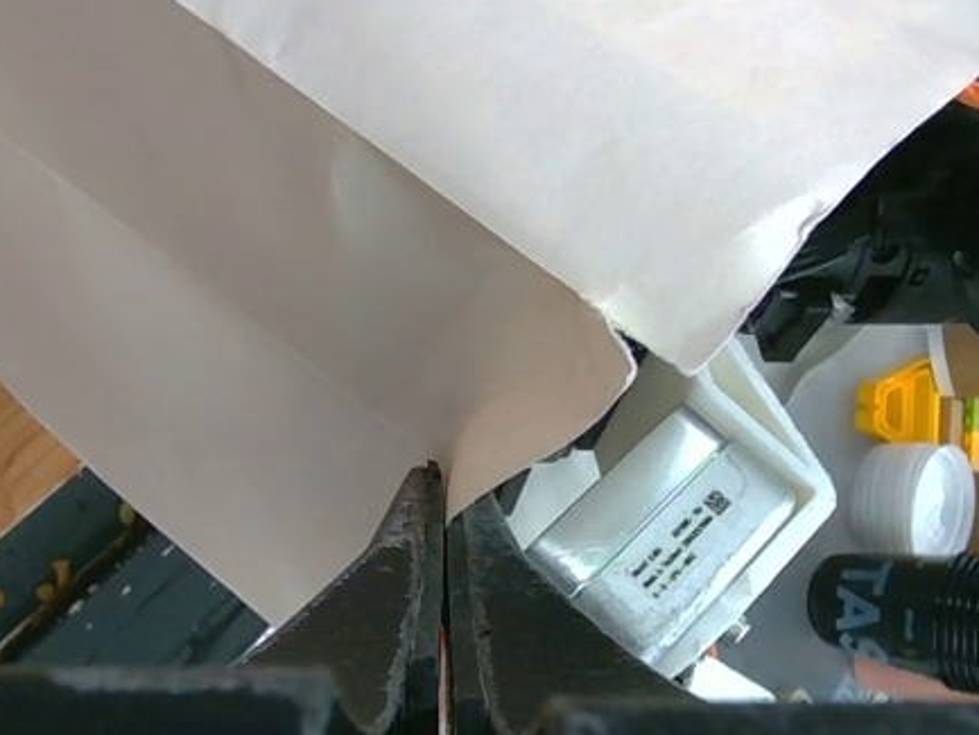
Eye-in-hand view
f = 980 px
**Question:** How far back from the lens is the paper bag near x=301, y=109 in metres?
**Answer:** Depth: 0.121 metres.

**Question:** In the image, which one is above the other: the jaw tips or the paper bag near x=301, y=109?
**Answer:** In the image, the paper bag near x=301, y=109 is above the jaw tips.

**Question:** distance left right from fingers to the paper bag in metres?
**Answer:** Looks like 0.018 metres left.

